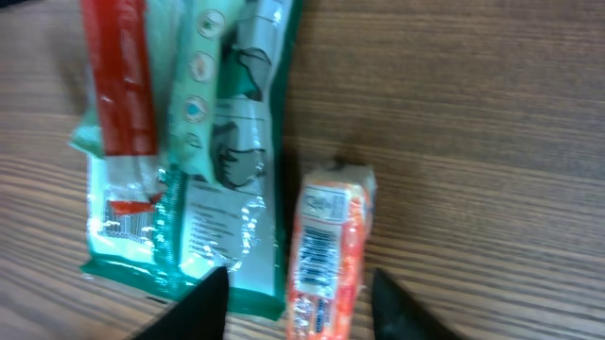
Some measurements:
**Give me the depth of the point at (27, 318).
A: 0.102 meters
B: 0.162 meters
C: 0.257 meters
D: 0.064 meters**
C

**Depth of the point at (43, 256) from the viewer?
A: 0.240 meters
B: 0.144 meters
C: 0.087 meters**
A

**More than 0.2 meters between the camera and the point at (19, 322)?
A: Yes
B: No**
A

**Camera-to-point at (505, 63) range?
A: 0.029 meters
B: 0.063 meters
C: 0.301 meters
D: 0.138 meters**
D

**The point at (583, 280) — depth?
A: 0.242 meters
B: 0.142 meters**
B

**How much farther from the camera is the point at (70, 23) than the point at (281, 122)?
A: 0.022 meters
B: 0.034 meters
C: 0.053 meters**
B

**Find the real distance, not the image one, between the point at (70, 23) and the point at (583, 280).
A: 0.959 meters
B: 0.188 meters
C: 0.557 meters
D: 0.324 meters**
D

